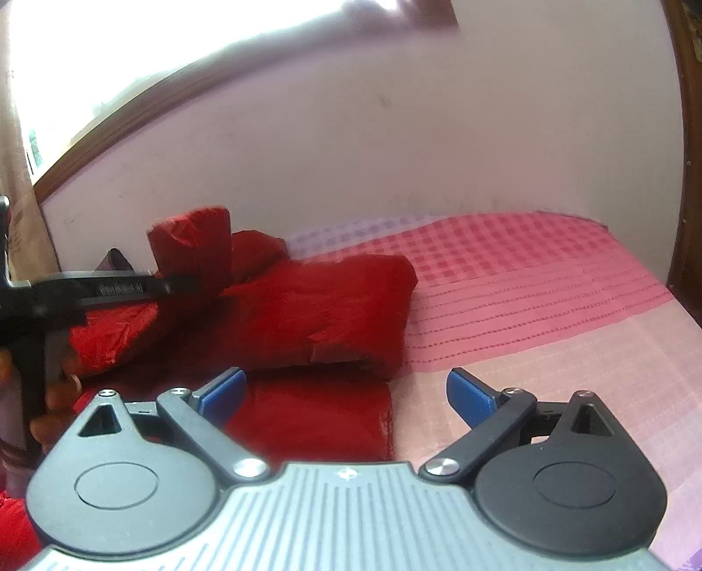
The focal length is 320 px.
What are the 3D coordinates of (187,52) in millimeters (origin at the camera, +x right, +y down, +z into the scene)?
(-305, -459, 445)

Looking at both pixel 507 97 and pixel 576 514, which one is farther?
pixel 507 97

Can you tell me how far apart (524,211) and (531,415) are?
1.660 ft

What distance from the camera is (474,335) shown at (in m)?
0.293

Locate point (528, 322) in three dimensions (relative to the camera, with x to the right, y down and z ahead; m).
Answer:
(0.175, 0.027, 0.287)

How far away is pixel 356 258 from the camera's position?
348 mm

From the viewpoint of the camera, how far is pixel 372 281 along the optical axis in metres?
0.305

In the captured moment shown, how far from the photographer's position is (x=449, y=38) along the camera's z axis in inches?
14.48

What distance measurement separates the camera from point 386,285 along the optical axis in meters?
0.303

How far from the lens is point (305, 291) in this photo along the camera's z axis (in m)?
0.304

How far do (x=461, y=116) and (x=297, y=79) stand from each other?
0.260m

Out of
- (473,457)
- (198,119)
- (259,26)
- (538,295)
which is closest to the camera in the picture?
(473,457)

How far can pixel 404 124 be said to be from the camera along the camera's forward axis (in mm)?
453

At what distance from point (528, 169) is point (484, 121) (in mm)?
108

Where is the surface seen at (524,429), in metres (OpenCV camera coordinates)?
(0.048, 0.037, 0.075)

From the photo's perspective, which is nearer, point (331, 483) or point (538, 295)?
point (331, 483)

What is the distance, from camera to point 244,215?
1.866 feet

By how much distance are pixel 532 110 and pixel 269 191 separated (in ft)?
1.513

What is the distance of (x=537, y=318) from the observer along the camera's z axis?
11.32 inches

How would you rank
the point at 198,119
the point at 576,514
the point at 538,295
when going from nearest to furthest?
the point at 576,514, the point at 538,295, the point at 198,119

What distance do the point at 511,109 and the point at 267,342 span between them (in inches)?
18.81

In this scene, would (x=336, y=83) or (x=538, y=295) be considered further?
(x=336, y=83)

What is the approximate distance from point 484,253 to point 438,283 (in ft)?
0.298
